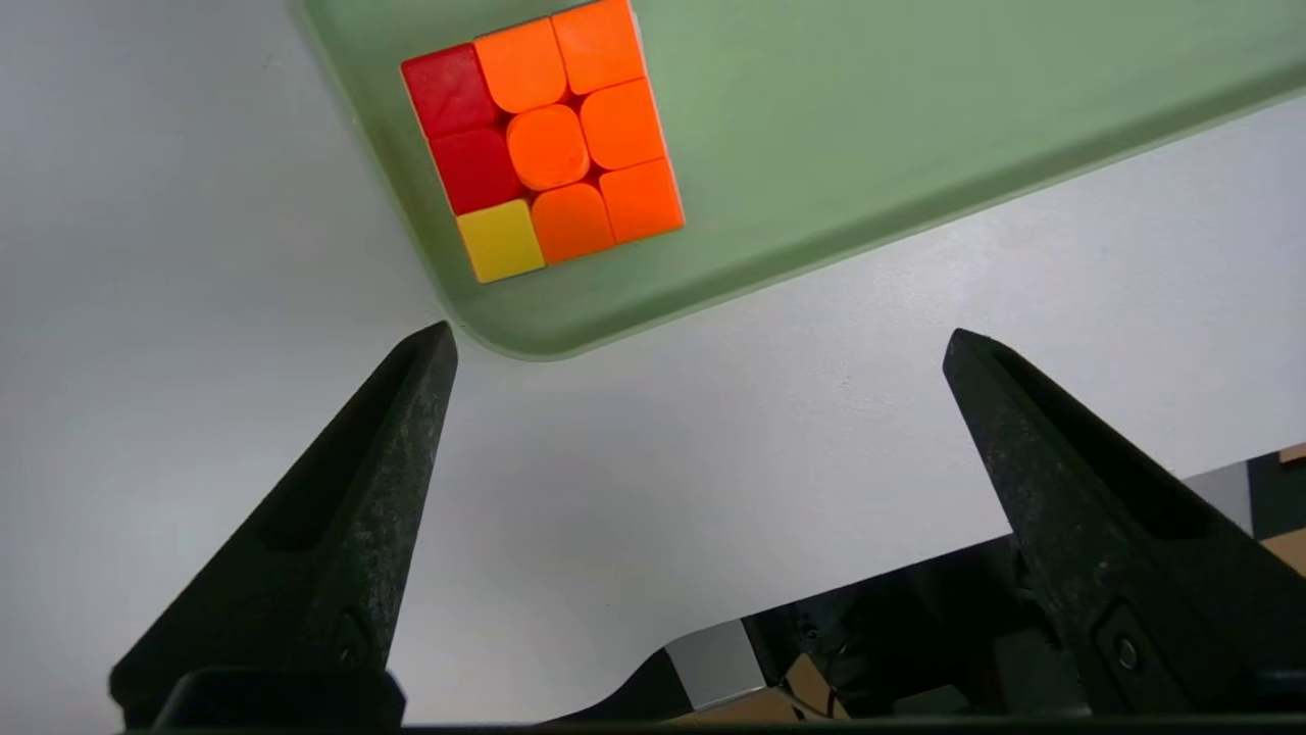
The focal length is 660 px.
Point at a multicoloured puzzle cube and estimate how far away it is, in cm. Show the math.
Position in the image: (543, 140)
Opposite edges: (439, 173), (655, 109)
Size in pixels = sqrt((655 - 439)**2 + (173 - 109)**2) = 225 px
Actual size ~ 5.4 cm
Distance = focal length * actual size / size in pixels = 660 * 5.4 / 225 = 15.8 cm
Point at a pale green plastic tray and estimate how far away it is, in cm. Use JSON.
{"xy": [918, 123], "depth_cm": 21.1}
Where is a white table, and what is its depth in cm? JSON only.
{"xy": [205, 256], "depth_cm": 22.2}
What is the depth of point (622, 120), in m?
0.157
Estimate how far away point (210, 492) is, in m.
0.254
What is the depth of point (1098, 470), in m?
0.088
